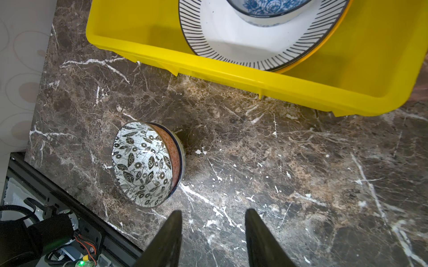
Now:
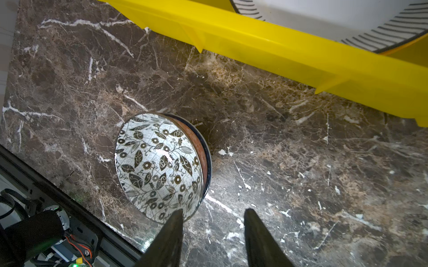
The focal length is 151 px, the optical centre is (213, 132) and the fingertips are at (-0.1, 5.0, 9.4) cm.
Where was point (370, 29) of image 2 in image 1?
[282, 52]
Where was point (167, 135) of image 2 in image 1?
[152, 140]
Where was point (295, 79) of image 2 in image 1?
[247, 90]
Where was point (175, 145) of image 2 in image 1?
[159, 148]
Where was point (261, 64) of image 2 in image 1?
[221, 82]
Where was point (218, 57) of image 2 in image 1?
[191, 78]
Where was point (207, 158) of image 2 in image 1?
[179, 153]
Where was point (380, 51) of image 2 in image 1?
[281, 67]
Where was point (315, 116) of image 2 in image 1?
[265, 116]
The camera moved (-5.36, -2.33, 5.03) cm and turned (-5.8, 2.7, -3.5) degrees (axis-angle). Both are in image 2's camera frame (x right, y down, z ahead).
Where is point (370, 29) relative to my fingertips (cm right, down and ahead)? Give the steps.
In image 1: (282, 52)
Lens distortion: small
Without the rotation = (282, 52) rotated by (5.8, -2.7, 3.5) degrees = (283, 38)
Shift in x = 283 - 370 = -87 px
Pixels from centre = 283 - 213 = 70 px
Depth = (focal length * move right - pixels from centre * move ahead) / shift = (151 * (-5.36) - 70 * 5.03) / (-87) = (-809.36 - 352.1) / (-87) = -1161.46 / (-87) = 13.4 cm
Right of the camera: about 14.0 cm
Down from the camera: about -8.6 cm
From the fingertips = (right, down, depth) - fingertips = (14.0, -8.6, 13.4) - (-0.1, 5.0, 9.4) = (14.1, -13.6, 4.0) cm
Between the fingers? no
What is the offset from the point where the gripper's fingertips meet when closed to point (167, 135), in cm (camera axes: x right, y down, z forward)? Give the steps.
In image 1: (152, 140)
Lens distortion: small
Without the rotation = (152, 140) rotated by (5.8, -2.7, 3.5) degrees = (144, 121)
Shift in x = 144 - 167 = -23 px
Pixels from centre = 144 - 213 = -69 px
Depth = (focal length * move right - pixels from centre * move ahead) / shift = (151 * (-5.36) - (-69) * 5.03) / (-23) = (-809.36 - (-347.07)) / (-23) = -462.29 / (-23) = 20.1 cm
Right of the camera: about -6.3 cm
Down from the camera: about 0.5 cm
From the fingertips = (right, down, depth) - fingertips = (-6.3, 0.5, 20.1) - (-0.1, 5.0, 9.4) = (-6.2, -4.5, 10.7) cm
Between the fingers? no
